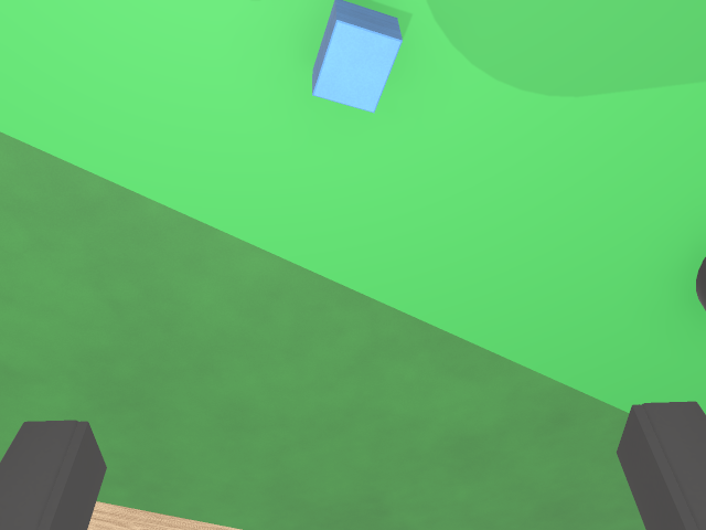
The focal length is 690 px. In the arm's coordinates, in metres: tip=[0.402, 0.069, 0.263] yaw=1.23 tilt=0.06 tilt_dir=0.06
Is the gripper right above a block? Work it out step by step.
Block: pixel (355, 55)
Going straight down, the gripper lands at: (337, 34)
Offset right in the image ≈ 0.007 m
Offset up in the image ≈ -0.009 m
Image right, in the arm's axes = (cos(yaw), sin(yaw)) = (cos(1.23), sin(1.23)) = (0.334, 0.942)
Image up, in the arm's axes = (-sin(yaw), cos(yaw)) = (-0.942, 0.334)
Move = offset right · image right + offset up · image up = 0.007 · (0.334, 0.942) + (-0.009) · (-0.942, 0.334) = (0.011, 0.004) m
New position = tip + move = (0.402, 0.069) + (0.011, 0.004) = (0.413, 0.073) m
Length of the move = √(0.011² + 0.004²) = 0.012 m
Lined up (within 0.02 m)? 0.012 < 0.02, so yes
